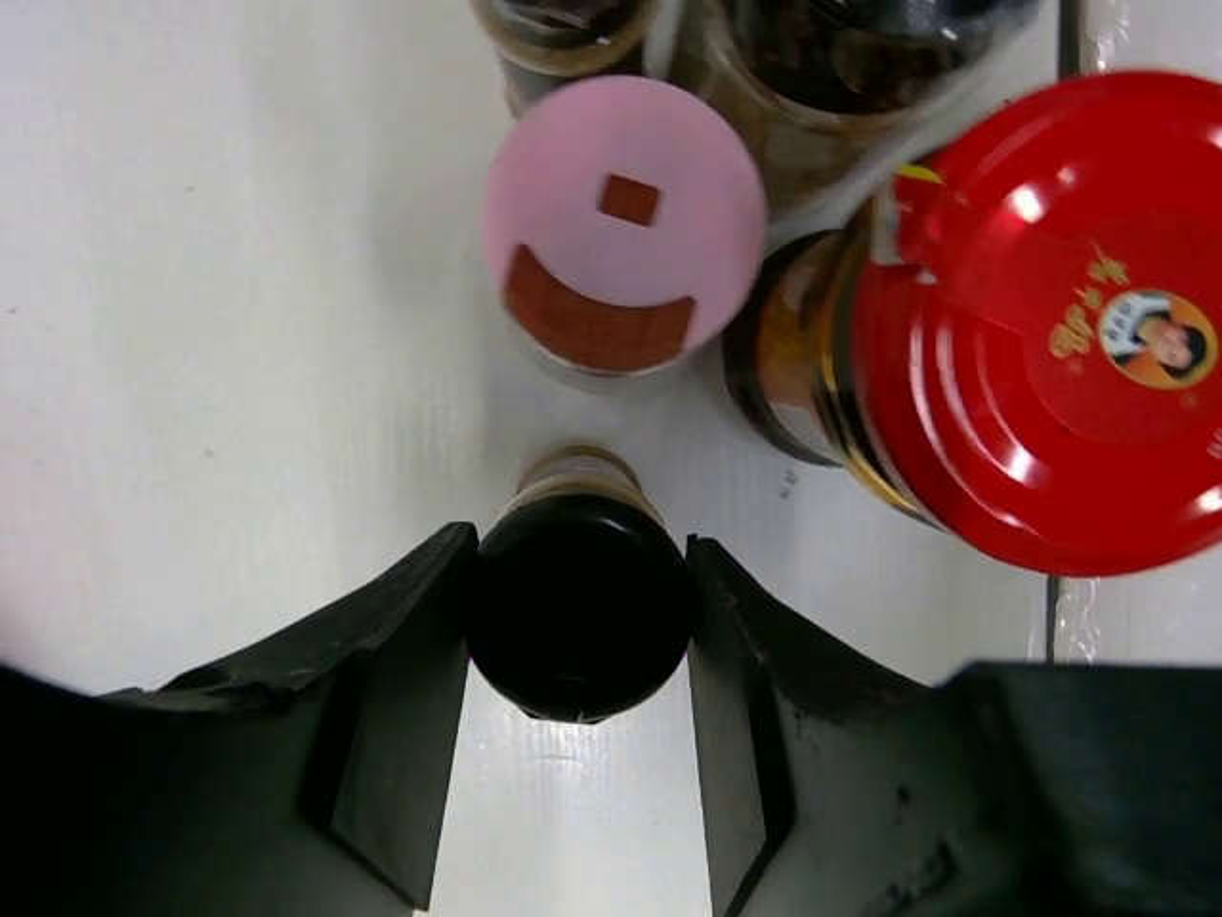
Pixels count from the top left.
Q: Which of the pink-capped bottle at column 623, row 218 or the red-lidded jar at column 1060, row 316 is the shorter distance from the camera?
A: the red-lidded jar
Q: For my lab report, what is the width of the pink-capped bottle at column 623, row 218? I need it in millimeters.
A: 45 mm
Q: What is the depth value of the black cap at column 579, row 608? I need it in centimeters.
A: 13 cm
